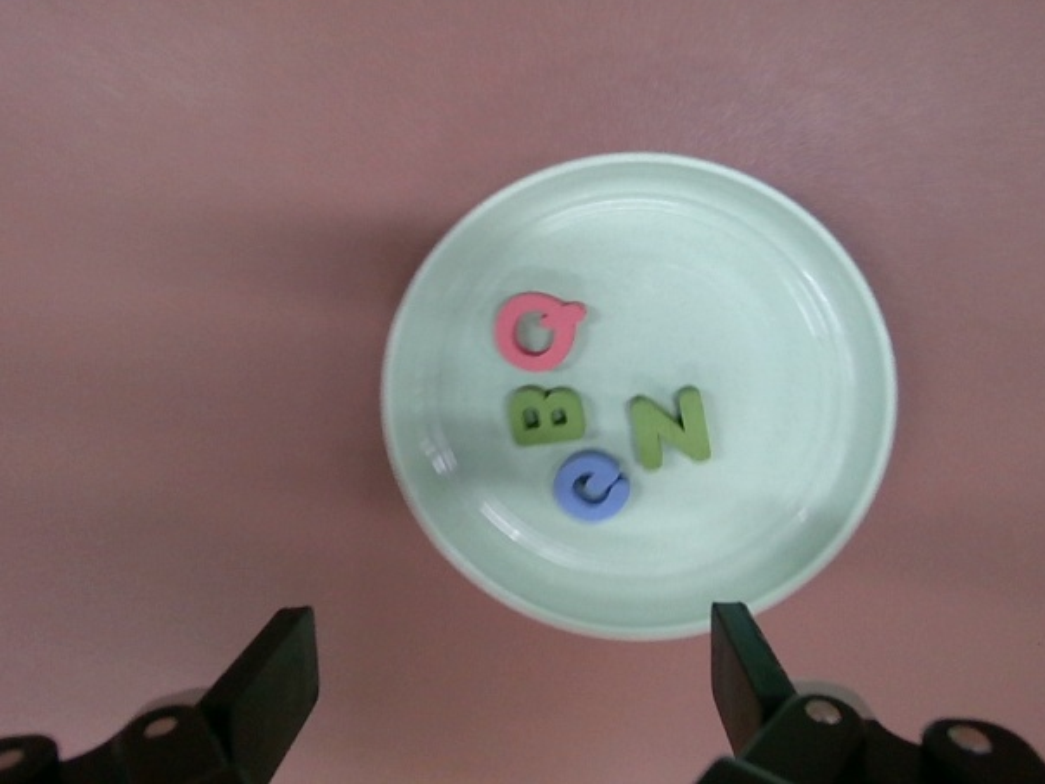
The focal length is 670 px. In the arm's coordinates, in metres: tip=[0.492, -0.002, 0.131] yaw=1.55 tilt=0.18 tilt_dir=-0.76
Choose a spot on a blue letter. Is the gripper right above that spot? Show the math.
Blue letter: pixel (590, 485)
Going straight down, the gripper lands at: (563, 445)
Error right in the picture ≈ 0.011 m
Error up in the picture ≈ -0.020 m
Picture right, in the arm's axes = (cos(yaw), sin(yaw)) = (cos(1.55), sin(1.55)) = (0.021, 1.000)
Picture up, in the arm's axes = (-sin(yaw), cos(yaw)) = (-1.000, 0.021)
Move = error right × picture right + error up × picture up = 0.011 × (0.021, 1.000) + (-0.020) × (-1.000, 0.021) = (0.020, 0.011) m
Goal = tip + move = (0.492, -0.002) + (0.020, 0.011) = (0.512, 0.009) m
Distance to move = √(0.020² + 0.011²) = 0.023 m
Lined up (within 0.02 m)? 0.023 ≥ 0.02, so no
